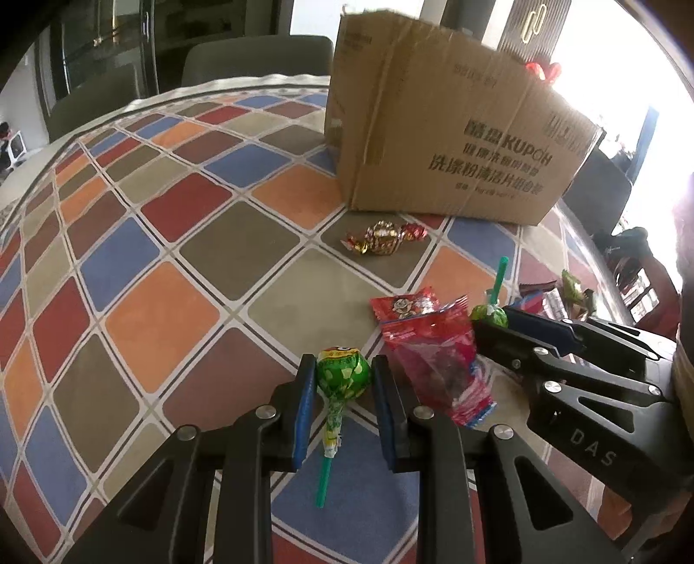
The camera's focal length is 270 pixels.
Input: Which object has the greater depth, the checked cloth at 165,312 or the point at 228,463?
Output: I think the checked cloth at 165,312.
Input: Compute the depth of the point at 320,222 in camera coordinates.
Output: Looks like 0.192 meters.
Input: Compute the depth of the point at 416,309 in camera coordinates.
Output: Somewhere near 0.148 meters.
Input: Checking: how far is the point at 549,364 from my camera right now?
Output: The depth is 0.081 meters.
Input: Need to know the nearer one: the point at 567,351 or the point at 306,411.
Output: The point at 306,411, it seems.
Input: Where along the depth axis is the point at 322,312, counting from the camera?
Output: Looks like 0.155 meters.
